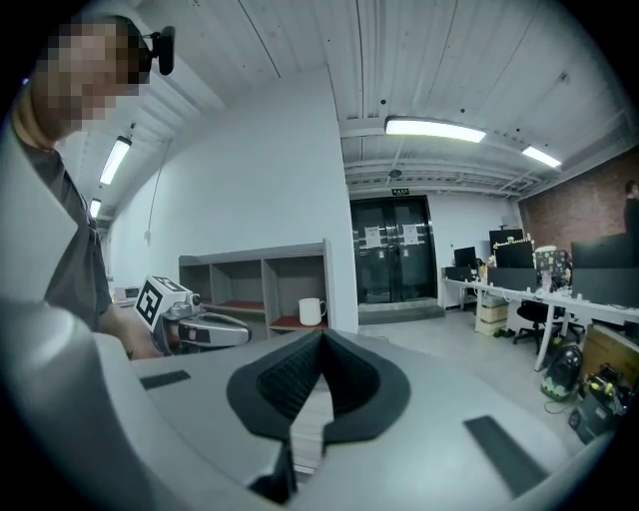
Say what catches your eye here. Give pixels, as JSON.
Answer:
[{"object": "dark glass doors", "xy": [389, 261]}]

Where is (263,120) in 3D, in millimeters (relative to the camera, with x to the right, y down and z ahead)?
(-408, -933, 796)

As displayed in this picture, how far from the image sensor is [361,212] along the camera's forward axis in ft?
10.98

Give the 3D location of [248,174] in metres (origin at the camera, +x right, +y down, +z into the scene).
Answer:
(-0.436, -0.478, 0.775)

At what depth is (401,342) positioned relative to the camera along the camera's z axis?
6.297 feet

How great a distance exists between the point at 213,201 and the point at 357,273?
3002 mm

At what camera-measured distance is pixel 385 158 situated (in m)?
2.10

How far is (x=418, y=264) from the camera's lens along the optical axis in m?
3.03

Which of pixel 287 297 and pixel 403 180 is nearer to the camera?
pixel 287 297

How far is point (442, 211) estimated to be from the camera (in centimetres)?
289.4

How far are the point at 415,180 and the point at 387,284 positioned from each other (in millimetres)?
2367

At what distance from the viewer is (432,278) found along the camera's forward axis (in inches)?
115.77

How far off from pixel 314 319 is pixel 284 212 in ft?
1.68

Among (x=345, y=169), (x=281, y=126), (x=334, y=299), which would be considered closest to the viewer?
(x=334, y=299)

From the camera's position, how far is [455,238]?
109.91 inches

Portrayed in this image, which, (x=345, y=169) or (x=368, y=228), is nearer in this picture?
(x=345, y=169)

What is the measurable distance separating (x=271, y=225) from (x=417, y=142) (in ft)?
7.84

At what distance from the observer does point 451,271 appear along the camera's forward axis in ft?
7.82
